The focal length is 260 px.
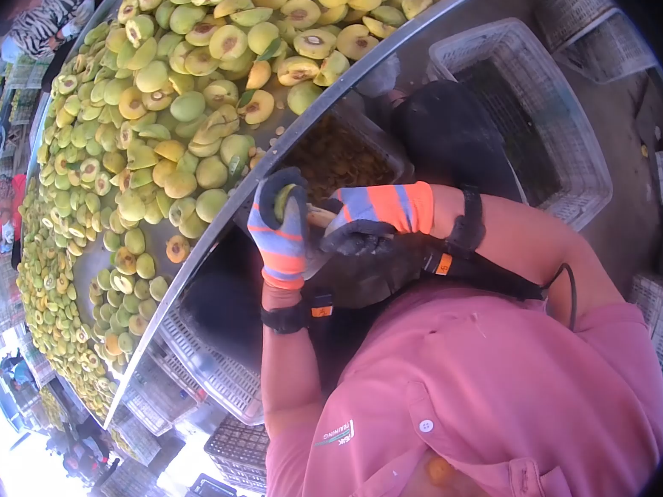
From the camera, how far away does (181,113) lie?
0.328 metres

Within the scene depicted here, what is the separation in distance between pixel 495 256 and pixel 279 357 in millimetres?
307

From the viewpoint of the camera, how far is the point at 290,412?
304 millimetres

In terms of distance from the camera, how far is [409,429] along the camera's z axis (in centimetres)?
17.0

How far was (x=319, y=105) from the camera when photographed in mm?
313

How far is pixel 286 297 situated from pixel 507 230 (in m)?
0.282

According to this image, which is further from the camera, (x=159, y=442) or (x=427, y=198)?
(x=159, y=442)

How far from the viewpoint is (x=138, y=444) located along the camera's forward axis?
1.264 metres

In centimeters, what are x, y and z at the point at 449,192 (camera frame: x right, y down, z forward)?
(12.8, -6.2, 26.0)

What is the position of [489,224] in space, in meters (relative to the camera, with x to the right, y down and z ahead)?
(0.173, -0.028, 0.249)

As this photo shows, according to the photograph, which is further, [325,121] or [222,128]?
[325,121]

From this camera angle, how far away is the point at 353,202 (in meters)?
0.281

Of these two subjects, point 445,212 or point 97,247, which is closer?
point 445,212

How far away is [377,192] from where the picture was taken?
0.276 meters

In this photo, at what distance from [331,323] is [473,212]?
24.0cm

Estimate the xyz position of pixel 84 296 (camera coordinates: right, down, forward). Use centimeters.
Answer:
(-88.6, 15.9, 61.2)

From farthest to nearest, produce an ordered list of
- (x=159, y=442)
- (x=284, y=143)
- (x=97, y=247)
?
(x=159, y=442) > (x=97, y=247) > (x=284, y=143)

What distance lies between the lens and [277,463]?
9.00 inches

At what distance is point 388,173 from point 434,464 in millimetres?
695

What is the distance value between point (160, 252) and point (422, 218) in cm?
53.4

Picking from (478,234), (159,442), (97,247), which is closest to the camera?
(478,234)

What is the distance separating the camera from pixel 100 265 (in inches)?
21.03

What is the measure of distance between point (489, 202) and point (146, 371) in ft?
4.637
